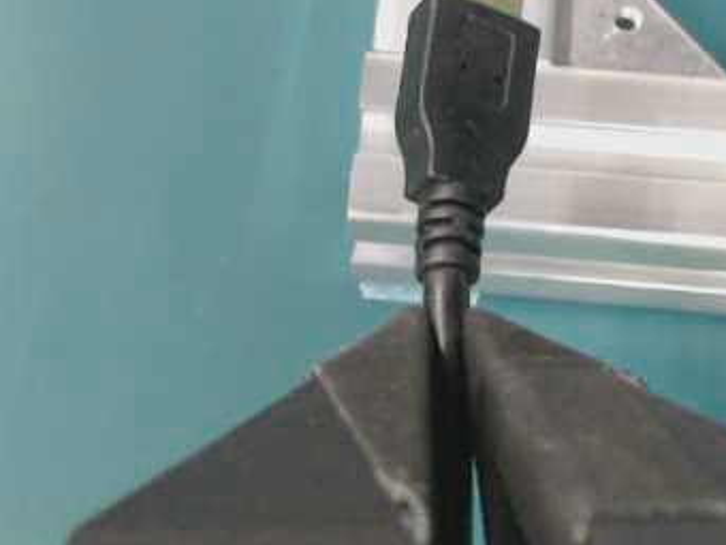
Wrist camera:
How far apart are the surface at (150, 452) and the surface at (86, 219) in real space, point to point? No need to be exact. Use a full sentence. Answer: Measured in 3D, the distance from the surface at (150, 452) to the surface at (86, 219) is 2 inches.
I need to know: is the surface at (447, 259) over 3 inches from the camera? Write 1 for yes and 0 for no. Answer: 1
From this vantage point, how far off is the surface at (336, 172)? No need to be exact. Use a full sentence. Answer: In camera coordinates, the surface at (336, 172) has a depth of 10 inches.
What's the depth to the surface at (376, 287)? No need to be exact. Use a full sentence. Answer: The range from the camera to the surface at (376, 287) is 10 inches.
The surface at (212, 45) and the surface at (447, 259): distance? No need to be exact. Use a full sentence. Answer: A straight line from the surface at (212, 45) to the surface at (447, 259) would be 5 inches long.
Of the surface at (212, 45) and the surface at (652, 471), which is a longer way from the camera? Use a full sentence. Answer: Of the surface at (212, 45) and the surface at (652, 471), the one with the larger depth is the surface at (212, 45).
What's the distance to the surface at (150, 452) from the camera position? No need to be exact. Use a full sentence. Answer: In camera coordinates, the surface at (150, 452) has a depth of 9 inches.
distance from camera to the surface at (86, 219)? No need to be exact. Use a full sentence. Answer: The surface at (86, 219) sits 10 inches from the camera.
